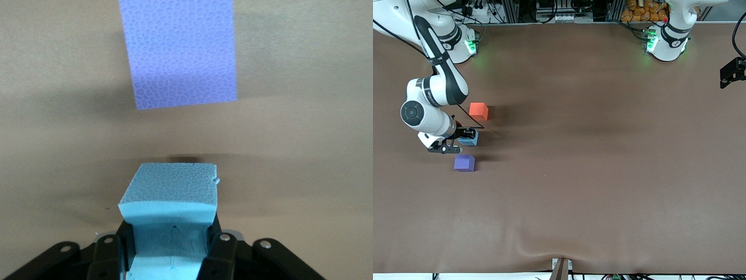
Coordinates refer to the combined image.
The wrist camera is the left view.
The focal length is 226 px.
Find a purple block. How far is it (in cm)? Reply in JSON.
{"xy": [177, 52], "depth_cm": 14.4}
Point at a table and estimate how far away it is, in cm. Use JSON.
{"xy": [303, 145], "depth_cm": 18.7}
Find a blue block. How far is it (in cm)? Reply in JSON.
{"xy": [172, 195], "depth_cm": 14.0}
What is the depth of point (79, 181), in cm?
20.7
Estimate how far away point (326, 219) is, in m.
0.21
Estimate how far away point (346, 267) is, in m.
0.22
